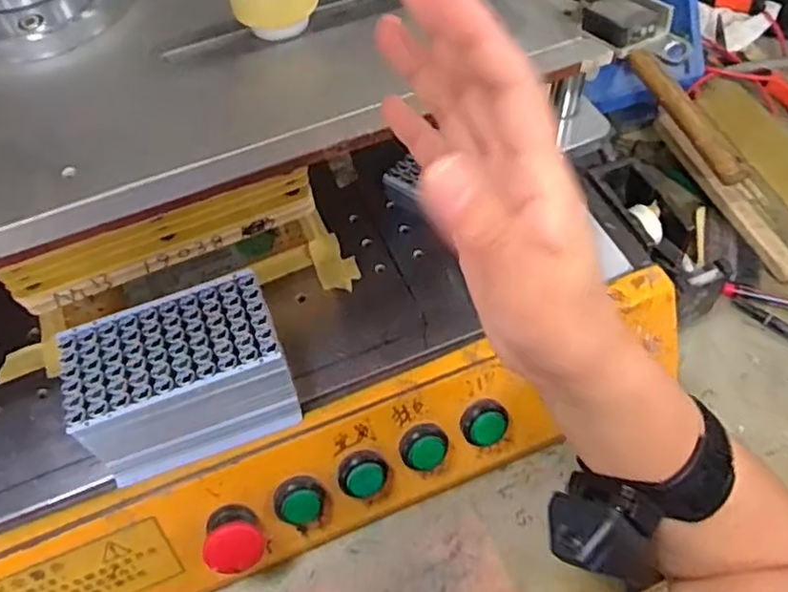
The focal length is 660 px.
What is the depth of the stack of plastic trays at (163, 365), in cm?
38.6
